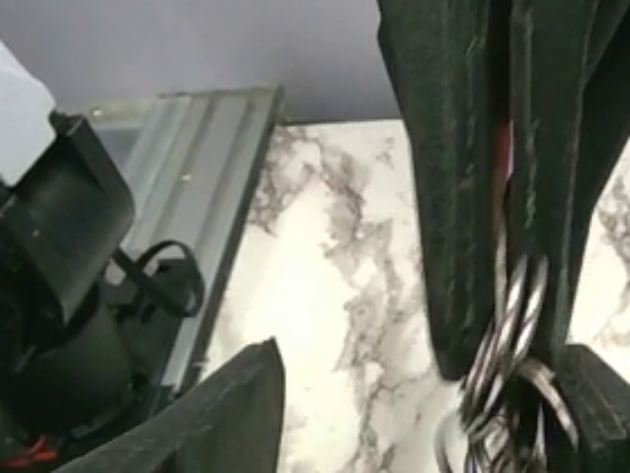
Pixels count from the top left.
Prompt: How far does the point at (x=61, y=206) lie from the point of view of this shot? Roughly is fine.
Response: 37 cm from the camera.

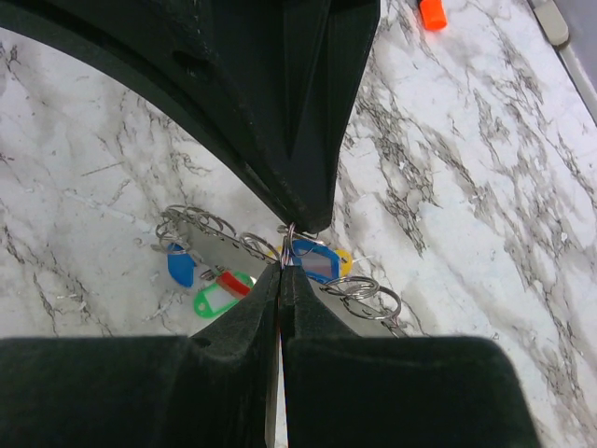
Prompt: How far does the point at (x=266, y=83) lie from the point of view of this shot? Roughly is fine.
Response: 10 cm from the camera.

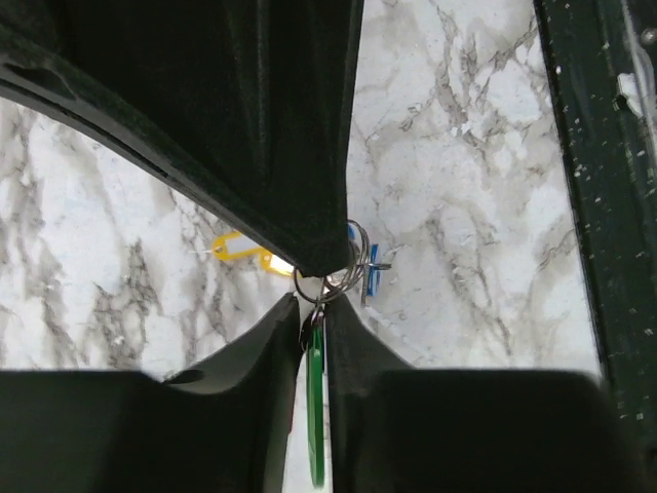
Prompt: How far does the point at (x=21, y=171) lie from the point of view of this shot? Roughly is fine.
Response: 39 cm from the camera.

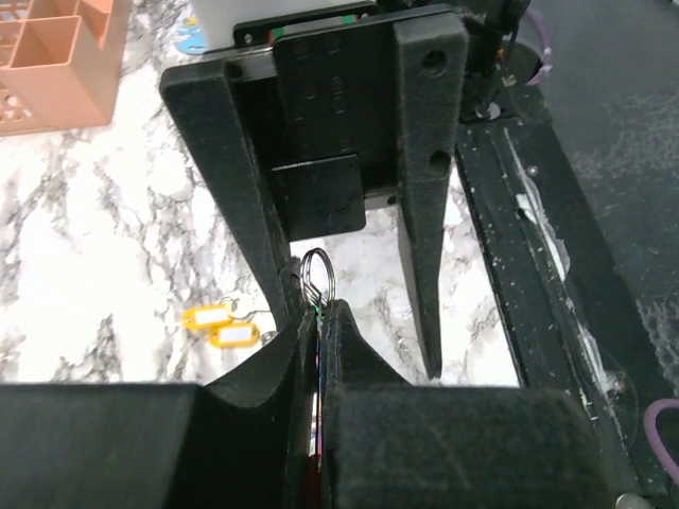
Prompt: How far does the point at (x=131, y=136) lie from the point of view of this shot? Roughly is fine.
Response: 51 cm from the camera.

